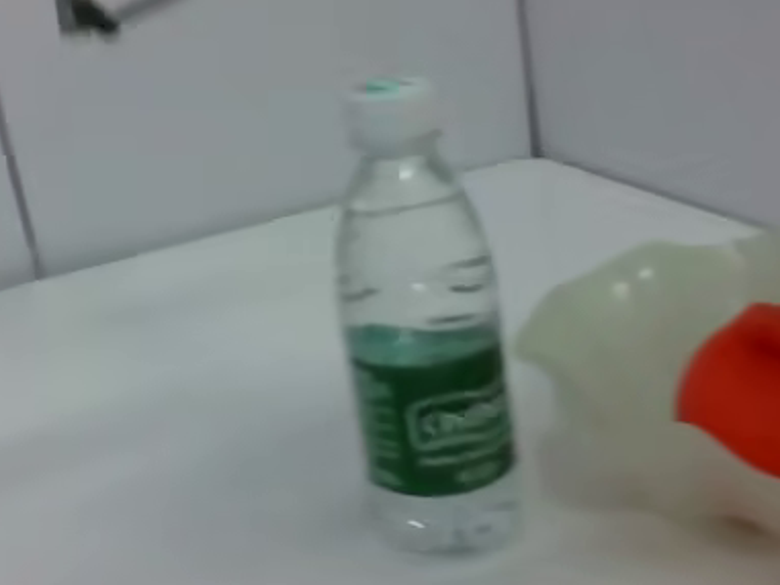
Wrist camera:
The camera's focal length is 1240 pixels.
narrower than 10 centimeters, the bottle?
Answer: yes
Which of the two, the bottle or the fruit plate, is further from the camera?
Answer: the fruit plate
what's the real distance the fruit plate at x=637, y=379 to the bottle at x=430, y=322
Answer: 15.4 centimeters
